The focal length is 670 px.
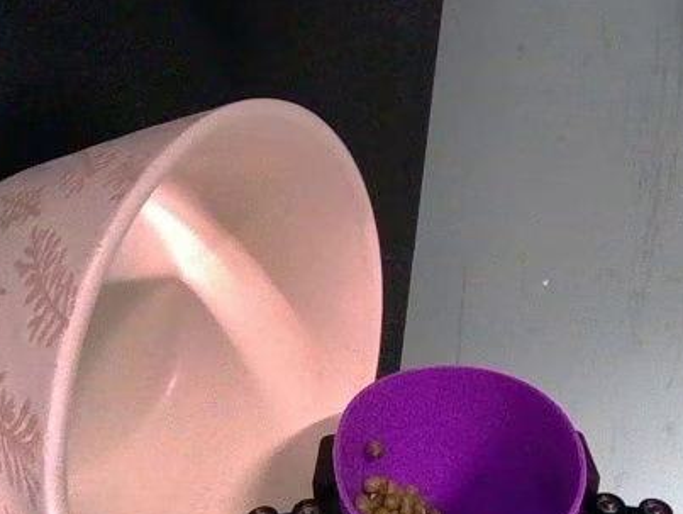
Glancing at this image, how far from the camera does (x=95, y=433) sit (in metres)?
0.21

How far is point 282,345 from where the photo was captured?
23.8cm

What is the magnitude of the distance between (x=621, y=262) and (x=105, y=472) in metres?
0.59

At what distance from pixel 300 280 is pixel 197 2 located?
0.11 metres

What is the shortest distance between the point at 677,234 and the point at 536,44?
261 millimetres

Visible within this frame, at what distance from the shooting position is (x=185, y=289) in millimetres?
239

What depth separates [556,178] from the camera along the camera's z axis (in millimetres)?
707

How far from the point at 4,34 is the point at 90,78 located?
0.03 m

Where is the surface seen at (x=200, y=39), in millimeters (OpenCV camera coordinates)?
(-53, -83, 254)

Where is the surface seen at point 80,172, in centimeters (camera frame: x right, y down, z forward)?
(-5.6, -1.8, 14.8)

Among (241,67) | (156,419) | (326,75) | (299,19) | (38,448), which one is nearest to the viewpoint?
(38,448)

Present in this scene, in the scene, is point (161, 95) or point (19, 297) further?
point (161, 95)

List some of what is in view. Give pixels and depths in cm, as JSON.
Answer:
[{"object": "cup", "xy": [458, 458], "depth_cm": 16.9}]

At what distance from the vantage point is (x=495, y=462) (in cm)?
16.6

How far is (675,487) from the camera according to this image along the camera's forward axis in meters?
0.64

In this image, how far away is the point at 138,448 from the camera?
0.734ft

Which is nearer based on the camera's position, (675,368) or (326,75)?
(326,75)

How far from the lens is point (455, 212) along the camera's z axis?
757 mm
